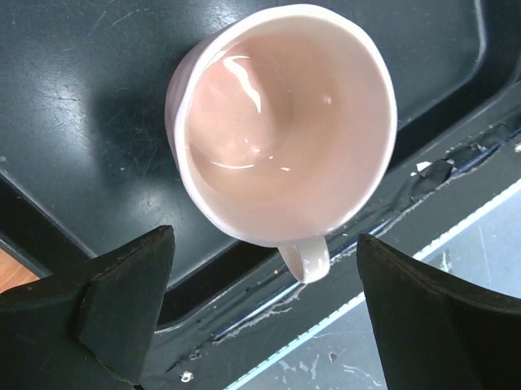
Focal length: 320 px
Input: Fingertips to the black tray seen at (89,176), what's the distance? Answer in centimetres.
Output: 10.6 centimeters from the fingertips.
Input: How far must the arm move sideways so the gripper is aligned with the white mug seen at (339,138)? Answer in centimetres.
Output: About 3.4 centimeters right, I think.
Input: How much more forward travel do the fingers need to be level with the white mug? Answer in centimetres.
Output: 3.5 centimeters or so.
